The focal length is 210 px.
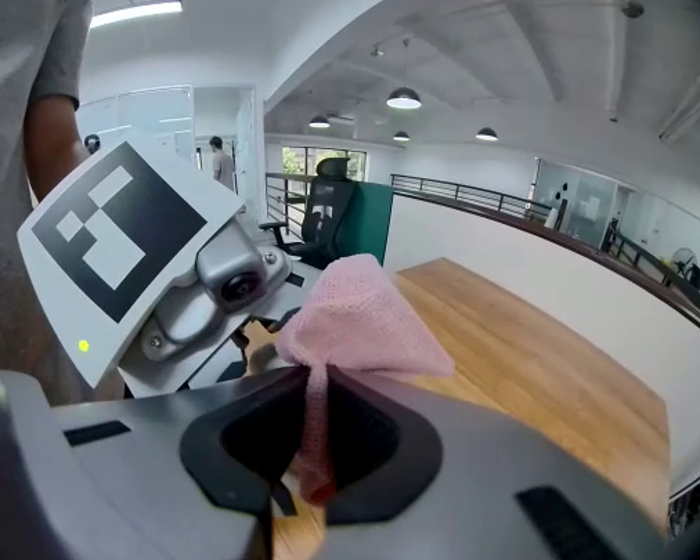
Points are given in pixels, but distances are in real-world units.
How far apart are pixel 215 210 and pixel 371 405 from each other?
0.099 meters

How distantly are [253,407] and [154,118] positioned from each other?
152.01 inches

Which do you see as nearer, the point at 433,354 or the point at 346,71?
the point at 433,354

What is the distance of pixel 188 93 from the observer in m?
1.705

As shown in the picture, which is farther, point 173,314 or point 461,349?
point 461,349

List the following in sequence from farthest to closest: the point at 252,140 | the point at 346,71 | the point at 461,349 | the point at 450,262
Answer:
the point at 346,71 > the point at 252,140 > the point at 450,262 > the point at 461,349

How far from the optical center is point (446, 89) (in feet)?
11.002

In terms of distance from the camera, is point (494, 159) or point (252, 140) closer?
point (252, 140)

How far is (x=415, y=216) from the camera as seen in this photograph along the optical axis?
967mm

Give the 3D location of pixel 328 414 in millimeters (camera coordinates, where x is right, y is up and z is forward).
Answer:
(-10, -70, 99)

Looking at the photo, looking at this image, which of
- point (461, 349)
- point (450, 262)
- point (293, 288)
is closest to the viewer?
point (293, 288)

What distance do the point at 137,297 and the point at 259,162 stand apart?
3.550 metres

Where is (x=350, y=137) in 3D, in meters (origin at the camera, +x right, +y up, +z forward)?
(0.104, 3.872, 4.965)

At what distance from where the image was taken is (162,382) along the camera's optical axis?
0.234 ft

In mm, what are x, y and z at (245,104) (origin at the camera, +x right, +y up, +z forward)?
(-1545, 2713, 2320)

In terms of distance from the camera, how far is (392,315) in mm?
117

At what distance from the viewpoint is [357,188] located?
1308mm

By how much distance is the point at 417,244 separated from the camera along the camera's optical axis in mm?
1007

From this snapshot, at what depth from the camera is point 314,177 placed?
152.7 cm

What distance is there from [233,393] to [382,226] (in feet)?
3.979

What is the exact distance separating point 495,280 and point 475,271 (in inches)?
3.52

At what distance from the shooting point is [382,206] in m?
1.169

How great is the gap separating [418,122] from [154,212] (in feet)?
21.838
